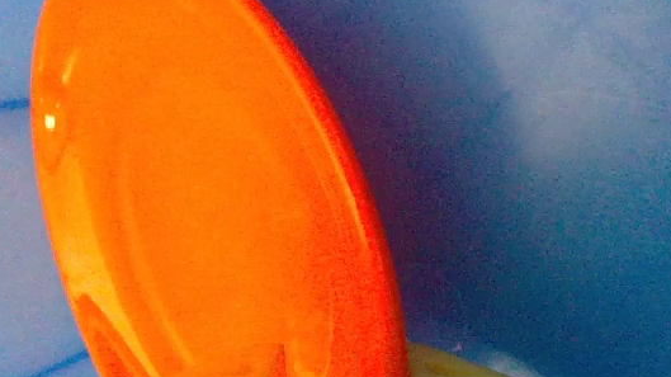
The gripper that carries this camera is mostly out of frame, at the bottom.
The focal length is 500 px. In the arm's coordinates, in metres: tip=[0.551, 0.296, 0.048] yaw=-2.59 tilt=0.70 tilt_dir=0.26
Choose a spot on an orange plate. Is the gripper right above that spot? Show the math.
Orange plate: pixel (214, 227)
Going straight down, the gripper lands at: (364, 348)
Offset right in the image ≈ -0.054 m
Offset up in the image ≈ 0.011 m
Image right, in the arm's axes = (cos(yaw), sin(yaw)) = (cos(-2.59), sin(-2.59)) = (-0.852, -0.524)
Image up, in the arm's axes = (-sin(yaw), cos(yaw)) = (0.524, -0.852)
Move = offset right × image right + offset up × image up = -0.054 × (-0.852, -0.524) + 0.011 × (0.524, -0.852) = (0.052, 0.019) m
Target = tip + move = (0.551, 0.296) + (0.052, 0.019) = (0.603, 0.315) m
Distance to move = √(0.052² + 0.019²) = 0.055 m
Lined up (within 0.02 m)? 0.055 ≥ 0.02, so no
